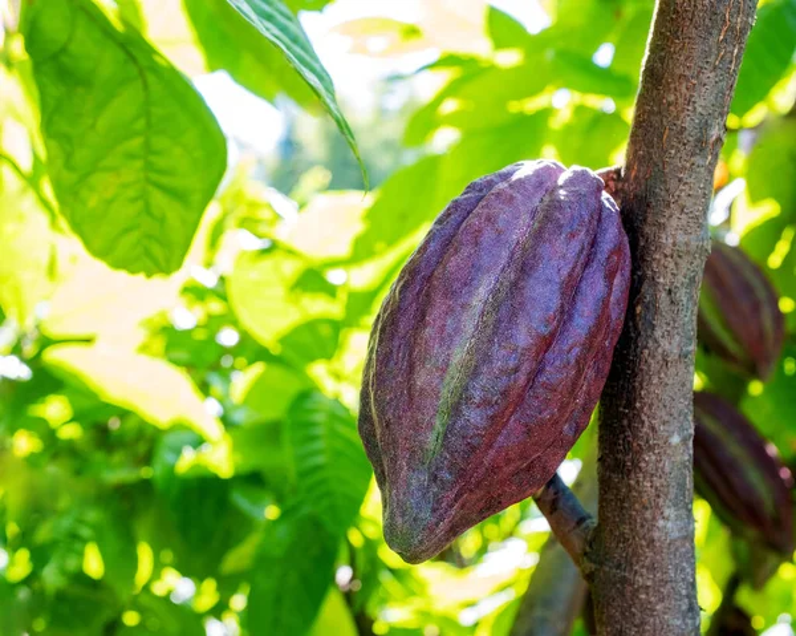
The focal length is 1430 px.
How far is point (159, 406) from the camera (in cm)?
87.8
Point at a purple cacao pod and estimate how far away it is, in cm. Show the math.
Location: (491, 348)
Opposite edges: (403, 555), (571, 169)
Apparent size = sqrt((571 - 403)^2 + (555 - 169)^2) = 421 px
Real size: about 17.3 cm
Depth = focal length * real size / apparent size = 1430 * 17.3 / 421 = 58.8 cm
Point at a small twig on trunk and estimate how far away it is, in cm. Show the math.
Location: (567, 518)
Opposite edges: (548, 482), (584, 567)
Apparent size = sqrt((584 - 548)^2 + (567 - 482)^2) = 92 px
Real size: about 4.2 cm
Depth = focal length * real size / apparent size = 1430 * 4.2 / 92 = 65.3 cm
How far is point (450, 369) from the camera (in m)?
0.580
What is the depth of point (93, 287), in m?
0.953
